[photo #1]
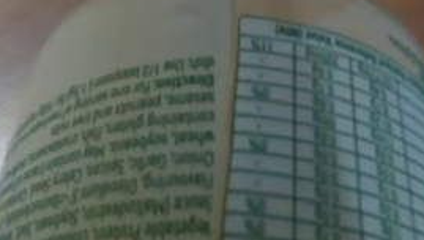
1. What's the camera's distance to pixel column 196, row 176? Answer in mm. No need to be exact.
63 mm from the camera.
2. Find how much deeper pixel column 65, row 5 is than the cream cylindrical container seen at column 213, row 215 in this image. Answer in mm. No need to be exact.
Pixel column 65, row 5 sits 144 mm further back.
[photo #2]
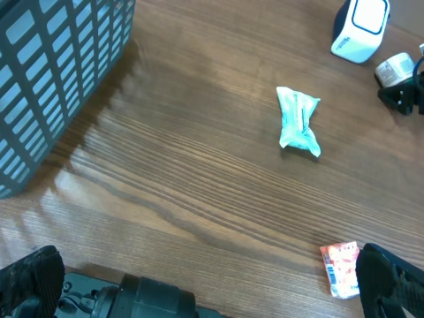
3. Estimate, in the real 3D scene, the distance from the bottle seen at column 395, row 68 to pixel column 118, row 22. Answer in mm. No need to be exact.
Close to 540 mm.
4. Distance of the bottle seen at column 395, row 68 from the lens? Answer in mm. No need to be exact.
581 mm, roughly.
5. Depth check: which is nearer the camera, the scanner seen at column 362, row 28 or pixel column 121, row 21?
It's pixel column 121, row 21.
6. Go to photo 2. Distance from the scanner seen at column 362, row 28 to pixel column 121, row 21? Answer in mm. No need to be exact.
Close to 477 mm.
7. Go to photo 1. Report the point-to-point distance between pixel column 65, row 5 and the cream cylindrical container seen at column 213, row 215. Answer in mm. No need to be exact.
They're about 164 mm apart.
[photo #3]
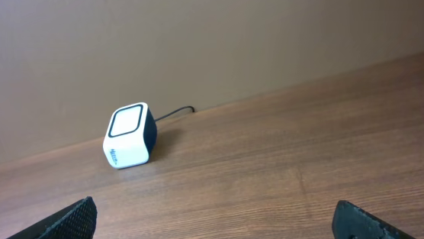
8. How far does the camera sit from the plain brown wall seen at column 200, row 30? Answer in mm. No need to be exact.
544 mm or so.
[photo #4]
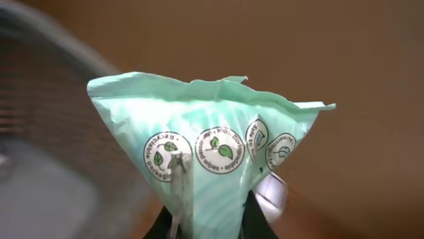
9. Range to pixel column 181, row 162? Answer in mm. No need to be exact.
Pixel column 181, row 162 sits about 71 mm away.
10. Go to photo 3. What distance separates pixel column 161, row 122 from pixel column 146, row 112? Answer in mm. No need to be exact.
The distance is about 129 mm.
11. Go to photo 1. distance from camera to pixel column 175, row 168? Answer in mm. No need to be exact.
64 mm or so.
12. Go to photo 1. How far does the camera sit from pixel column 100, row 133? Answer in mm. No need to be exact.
It's about 70 mm away.
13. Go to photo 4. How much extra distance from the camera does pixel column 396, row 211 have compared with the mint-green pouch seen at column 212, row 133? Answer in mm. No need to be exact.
The gap is 660 mm.
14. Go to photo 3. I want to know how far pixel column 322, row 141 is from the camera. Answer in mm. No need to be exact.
386 mm from the camera.
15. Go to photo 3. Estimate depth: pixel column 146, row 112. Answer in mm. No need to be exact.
It's about 518 mm away.
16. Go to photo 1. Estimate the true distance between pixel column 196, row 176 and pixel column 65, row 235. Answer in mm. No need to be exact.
~18 mm
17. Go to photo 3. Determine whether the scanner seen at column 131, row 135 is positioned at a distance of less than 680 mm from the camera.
yep
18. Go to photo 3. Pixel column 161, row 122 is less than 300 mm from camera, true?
nope
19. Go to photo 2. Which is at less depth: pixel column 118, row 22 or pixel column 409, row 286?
pixel column 409, row 286
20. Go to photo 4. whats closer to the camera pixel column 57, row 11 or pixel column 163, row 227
Pixel column 163, row 227 sits closer.
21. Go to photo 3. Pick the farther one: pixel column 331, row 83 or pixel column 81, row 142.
The more distant is pixel column 81, row 142.
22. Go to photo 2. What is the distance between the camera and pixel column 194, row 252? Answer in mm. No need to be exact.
That's 407 mm.
